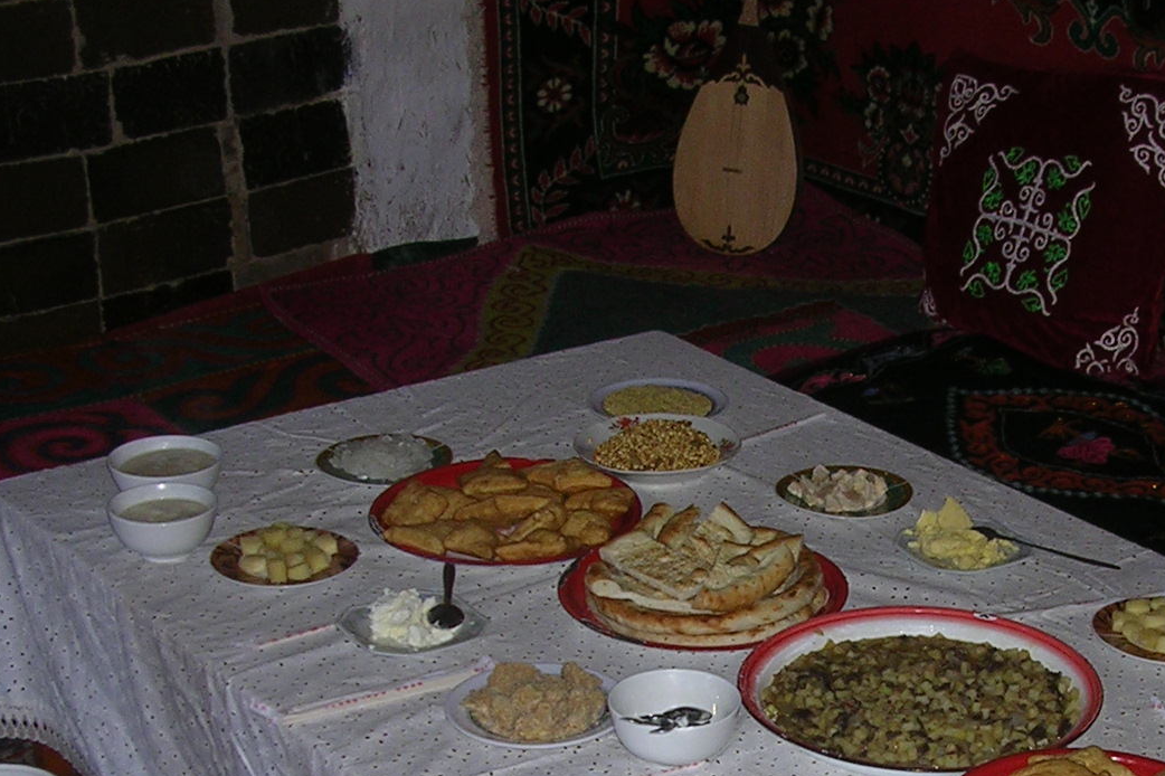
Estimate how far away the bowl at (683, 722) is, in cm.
238.9
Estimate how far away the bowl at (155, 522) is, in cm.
260.5
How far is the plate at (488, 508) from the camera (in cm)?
282.5
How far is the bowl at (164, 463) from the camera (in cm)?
270.8
